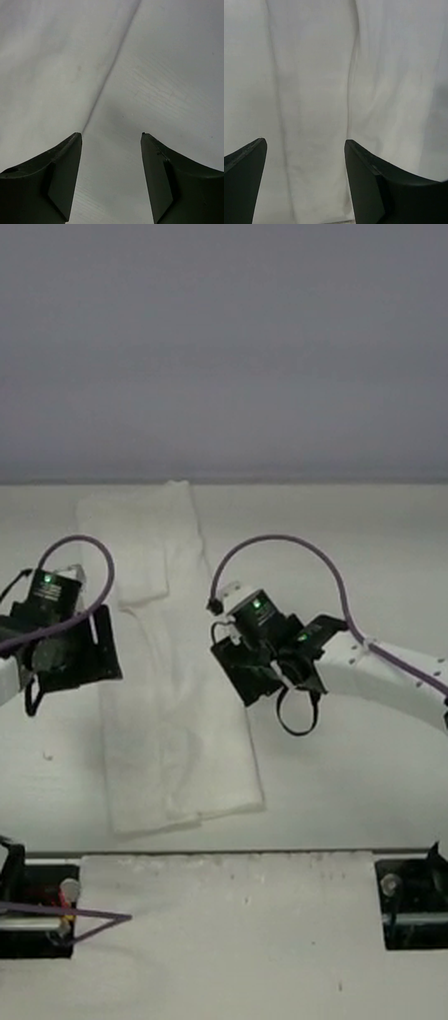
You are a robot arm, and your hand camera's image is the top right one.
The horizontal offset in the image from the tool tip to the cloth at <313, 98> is 0.8 cm right.
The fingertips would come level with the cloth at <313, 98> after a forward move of 8.9 cm.
